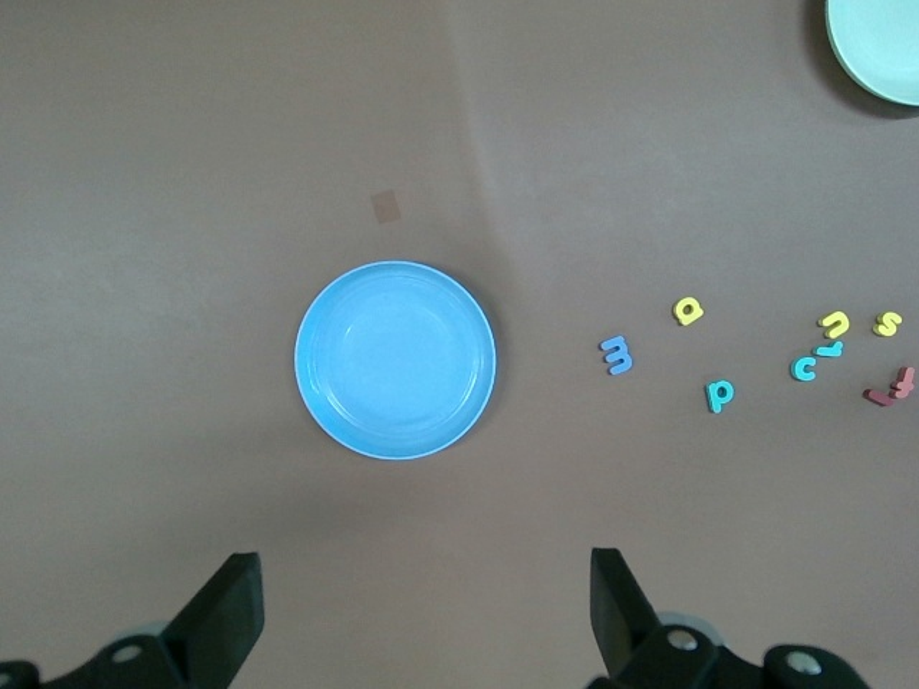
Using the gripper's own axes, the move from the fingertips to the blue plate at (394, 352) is 6.2 cm to the left, 2.5 cm up and 40.7 cm forward.
